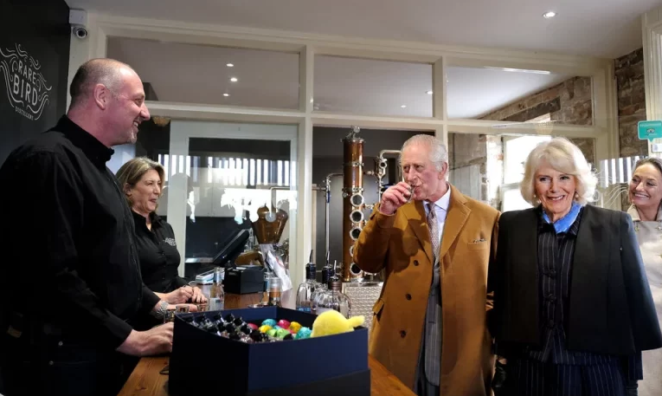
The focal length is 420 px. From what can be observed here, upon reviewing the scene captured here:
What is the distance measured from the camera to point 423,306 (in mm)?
1660

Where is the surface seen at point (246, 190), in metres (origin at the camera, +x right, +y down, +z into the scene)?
(-0.78, -0.07, 3.84)

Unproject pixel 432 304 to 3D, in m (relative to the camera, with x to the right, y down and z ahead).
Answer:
(0.42, 0.44, 1.71)

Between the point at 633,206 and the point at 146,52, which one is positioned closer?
the point at 633,206

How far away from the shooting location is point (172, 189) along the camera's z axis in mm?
3679

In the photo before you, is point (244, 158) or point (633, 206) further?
point (244, 158)

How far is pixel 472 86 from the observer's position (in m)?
4.35

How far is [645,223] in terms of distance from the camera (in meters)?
2.19

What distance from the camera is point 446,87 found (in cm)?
411

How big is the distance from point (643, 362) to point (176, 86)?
3.91 meters

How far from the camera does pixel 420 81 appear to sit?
167 inches

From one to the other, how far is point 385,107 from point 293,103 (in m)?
1.18

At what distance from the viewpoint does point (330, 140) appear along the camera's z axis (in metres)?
6.73

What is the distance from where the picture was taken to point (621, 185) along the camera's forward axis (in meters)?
3.14

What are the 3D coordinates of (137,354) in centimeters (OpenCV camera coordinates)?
(-51, 42, 111)

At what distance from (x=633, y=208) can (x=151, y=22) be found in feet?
12.1

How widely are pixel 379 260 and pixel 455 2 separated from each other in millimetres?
2268

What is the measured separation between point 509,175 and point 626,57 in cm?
173

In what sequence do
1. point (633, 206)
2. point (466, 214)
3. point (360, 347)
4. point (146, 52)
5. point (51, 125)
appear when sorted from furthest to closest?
point (146, 52) → point (51, 125) → point (633, 206) → point (466, 214) → point (360, 347)

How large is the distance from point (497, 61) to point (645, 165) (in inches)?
85.3

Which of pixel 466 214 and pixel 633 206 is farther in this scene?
pixel 633 206

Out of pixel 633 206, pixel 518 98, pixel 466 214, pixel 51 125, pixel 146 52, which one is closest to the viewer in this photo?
pixel 466 214

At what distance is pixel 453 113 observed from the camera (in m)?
4.45
